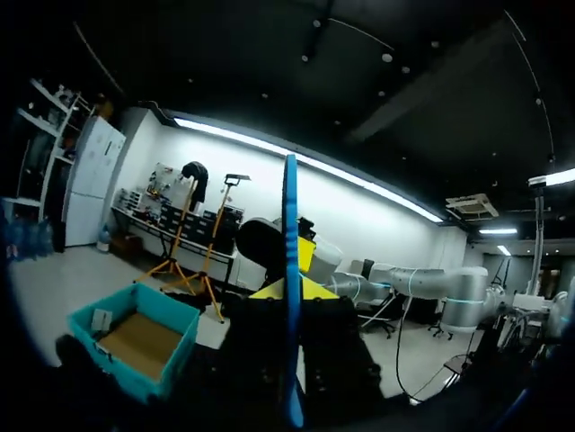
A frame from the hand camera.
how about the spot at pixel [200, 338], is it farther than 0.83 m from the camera Yes.
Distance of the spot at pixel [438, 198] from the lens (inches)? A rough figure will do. It's roughly 138 in from the lens.
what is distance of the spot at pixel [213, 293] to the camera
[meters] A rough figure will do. The spot at pixel [213, 293] sits about 2.38 m away.
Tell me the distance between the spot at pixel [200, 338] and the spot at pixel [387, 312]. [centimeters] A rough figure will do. Looks like 289 cm.
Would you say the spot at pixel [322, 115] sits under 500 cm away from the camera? Yes.
